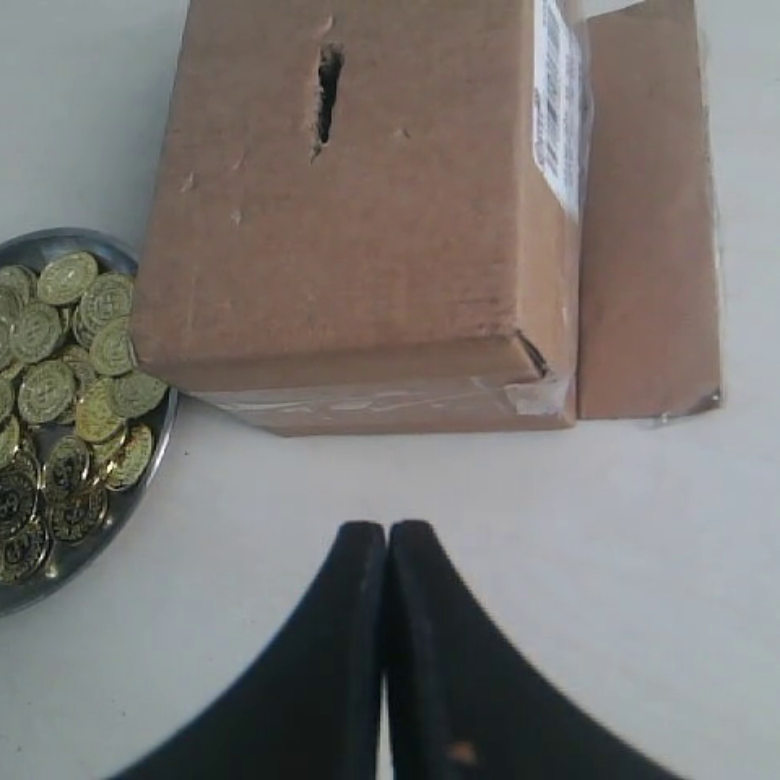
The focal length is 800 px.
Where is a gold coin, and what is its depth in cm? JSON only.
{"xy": [72, 272], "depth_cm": 42.9}
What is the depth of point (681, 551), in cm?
28.7
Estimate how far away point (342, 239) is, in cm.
25.3
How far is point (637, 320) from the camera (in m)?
0.319
